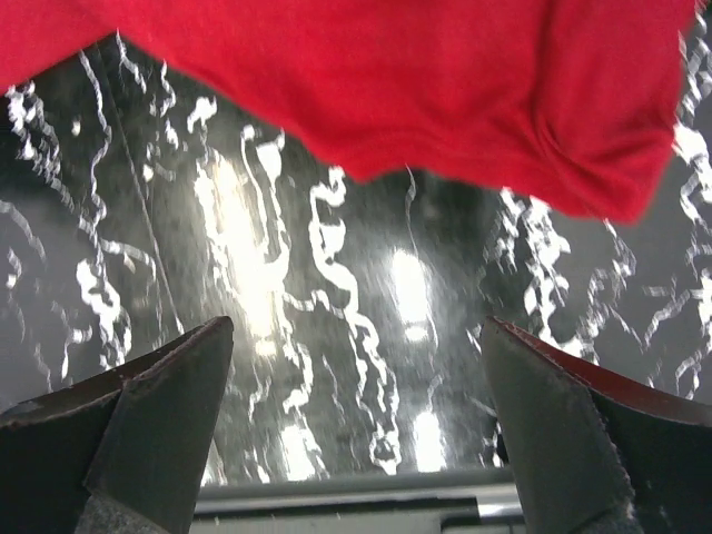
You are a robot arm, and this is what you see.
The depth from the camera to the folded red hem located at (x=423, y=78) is 23.4 cm.
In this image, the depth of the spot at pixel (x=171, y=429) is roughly 10.2 cm.
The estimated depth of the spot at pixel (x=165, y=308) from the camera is 30.8 cm.
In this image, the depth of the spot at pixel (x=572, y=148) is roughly 22.8 cm.
